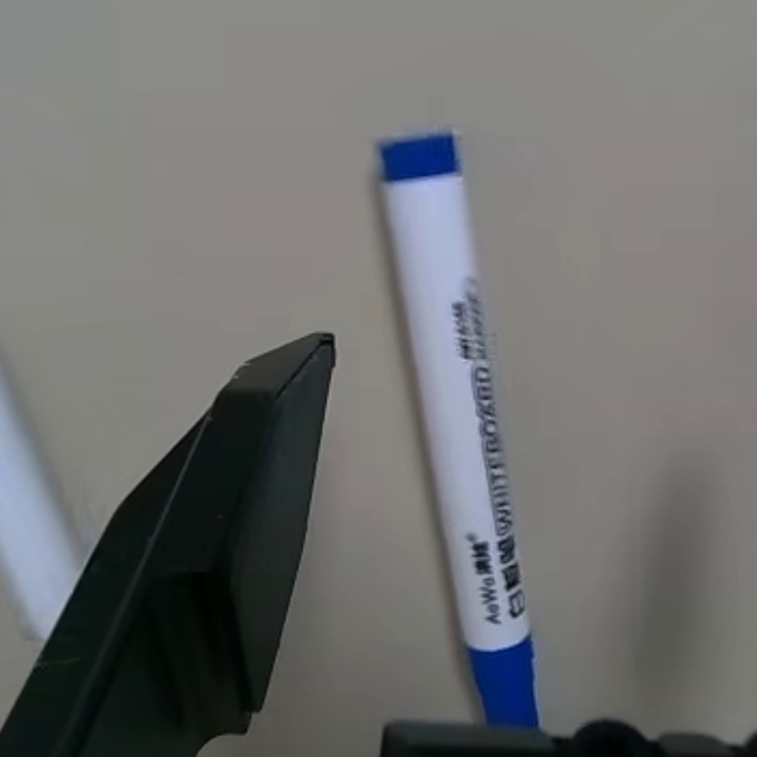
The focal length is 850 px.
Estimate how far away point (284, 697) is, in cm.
19.2
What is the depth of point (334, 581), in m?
0.187
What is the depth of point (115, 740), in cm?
6.5
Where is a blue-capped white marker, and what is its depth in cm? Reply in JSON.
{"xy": [426, 207], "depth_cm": 16.2}
